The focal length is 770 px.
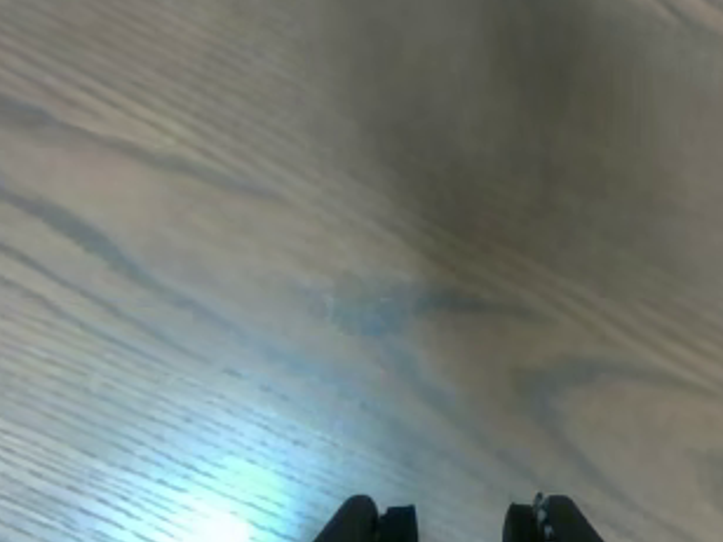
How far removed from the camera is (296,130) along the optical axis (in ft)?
1.283

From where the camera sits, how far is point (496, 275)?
38.4 cm

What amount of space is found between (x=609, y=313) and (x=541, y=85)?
0.411 ft

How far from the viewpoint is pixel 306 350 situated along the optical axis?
0.379m

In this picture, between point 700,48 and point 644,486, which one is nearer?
point 644,486

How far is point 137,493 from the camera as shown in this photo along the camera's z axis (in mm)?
371

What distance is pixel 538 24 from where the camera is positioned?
40.0 cm

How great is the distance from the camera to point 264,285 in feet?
1.254

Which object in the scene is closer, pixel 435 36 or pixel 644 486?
pixel 644 486

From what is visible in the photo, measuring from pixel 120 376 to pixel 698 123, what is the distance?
12.71 inches

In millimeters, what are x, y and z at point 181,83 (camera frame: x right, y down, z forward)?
(-87, -93, 393)

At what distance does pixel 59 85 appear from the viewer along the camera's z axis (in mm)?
392

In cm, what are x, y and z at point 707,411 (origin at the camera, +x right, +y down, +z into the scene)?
(18.0, 7.3, 37.6)

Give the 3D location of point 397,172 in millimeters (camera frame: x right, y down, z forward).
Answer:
(20, -50, 389)

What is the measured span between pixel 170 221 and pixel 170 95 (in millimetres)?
64

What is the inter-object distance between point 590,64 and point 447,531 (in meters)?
0.253

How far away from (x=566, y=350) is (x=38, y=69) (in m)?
0.295

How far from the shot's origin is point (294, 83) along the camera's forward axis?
15.51 inches

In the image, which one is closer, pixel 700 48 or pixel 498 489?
pixel 498 489

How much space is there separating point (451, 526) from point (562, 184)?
18.2 cm

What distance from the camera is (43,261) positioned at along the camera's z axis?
0.383 meters
